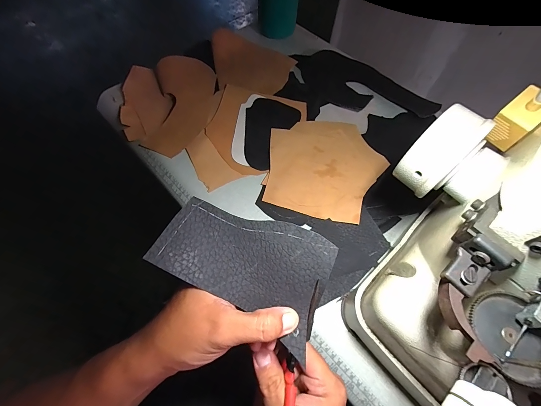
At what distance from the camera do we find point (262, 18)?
2.033 feet

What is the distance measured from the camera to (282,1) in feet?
1.982

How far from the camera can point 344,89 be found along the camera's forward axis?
1.913ft

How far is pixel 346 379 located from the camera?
1.048 ft

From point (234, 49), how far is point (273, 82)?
118mm

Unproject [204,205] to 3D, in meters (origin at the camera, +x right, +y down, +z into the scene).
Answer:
(-0.057, 0.003, 0.233)

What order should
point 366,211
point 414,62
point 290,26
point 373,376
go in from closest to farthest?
point 373,376 < point 366,211 < point 290,26 < point 414,62

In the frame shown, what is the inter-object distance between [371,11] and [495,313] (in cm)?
123.2

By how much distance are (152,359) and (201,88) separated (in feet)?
1.455

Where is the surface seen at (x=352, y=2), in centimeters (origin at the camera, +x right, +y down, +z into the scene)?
(33.9, -82.4, 109.3)

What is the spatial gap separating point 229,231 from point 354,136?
1.102ft

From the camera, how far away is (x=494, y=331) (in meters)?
0.182

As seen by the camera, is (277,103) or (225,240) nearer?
(225,240)

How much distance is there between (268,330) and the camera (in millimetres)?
204

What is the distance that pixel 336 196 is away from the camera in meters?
0.411

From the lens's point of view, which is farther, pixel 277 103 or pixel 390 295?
pixel 277 103

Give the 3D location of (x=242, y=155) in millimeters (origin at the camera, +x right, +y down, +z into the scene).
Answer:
(-48, -81, 455)

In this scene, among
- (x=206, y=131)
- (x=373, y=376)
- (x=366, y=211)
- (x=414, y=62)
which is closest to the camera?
(x=373, y=376)

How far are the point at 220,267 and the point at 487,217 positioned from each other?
0.204 metres

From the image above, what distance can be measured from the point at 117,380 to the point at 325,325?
232 mm

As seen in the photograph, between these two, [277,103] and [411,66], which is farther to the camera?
[411,66]

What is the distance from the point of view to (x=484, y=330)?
182 mm

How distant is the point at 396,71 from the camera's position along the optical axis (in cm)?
108.7
